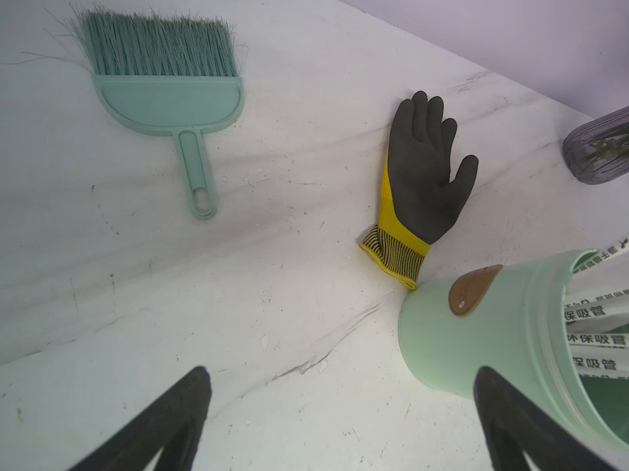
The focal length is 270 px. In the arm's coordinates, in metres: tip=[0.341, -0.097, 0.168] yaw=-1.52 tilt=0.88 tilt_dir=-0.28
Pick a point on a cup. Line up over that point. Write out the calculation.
Cup: pixel (464, 338)
Where the gripper would land: (281, 355)
Error right in the image ≈ 0.126 m
Error up in the image ≈ 0.013 m
Image right, in the arm's axes = (cos(yaw), sin(yaw)) = (cos(-1.52), sin(-1.52)) = (0.051, -0.999)
Image up, in the arm's axes = (-sin(yaw), cos(yaw)) = (0.999, 0.051)
Move = error right * image right + error up * image up = 0.126 * (0.051, -0.999) + 0.013 * (0.999, 0.051) = (0.019, -0.125) m
New position = tip + move = (0.341, -0.097) + (0.019, -0.125) = (0.360, -0.222) m
Length of the move = sqrt(0.019^2 + (-0.125)^2) = 0.126 m
Already lined up (within 0.02 m)? 0.126 >= 0.02, so no
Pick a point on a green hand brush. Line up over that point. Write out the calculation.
Green hand brush: pixel (165, 90)
Where the gripper would land: (281, 355)
Error right in the image ≈ -0.124 m
Error up in the image ≈ 0.212 m
Image right, in the arm's axes = (cos(yaw), sin(yaw)) = (cos(-1.52), sin(-1.52)) = (0.051, -0.999)
Image up, in the arm's axes = (-sin(yaw), cos(yaw)) = (0.999, 0.051)
Move = error right * image right + error up * image up = -0.124 * (0.051, -0.999) + 0.212 * (0.999, 0.051) = (0.205, 0.135) m
New position = tip + move = (0.341, -0.097) + (0.205, 0.135) = (0.546, 0.038) m
Length of the move = sqrt(0.205^2 + 0.135^2) = 0.245 m
Already lined up (within 0.02 m)? 0.245 >= 0.02, so no
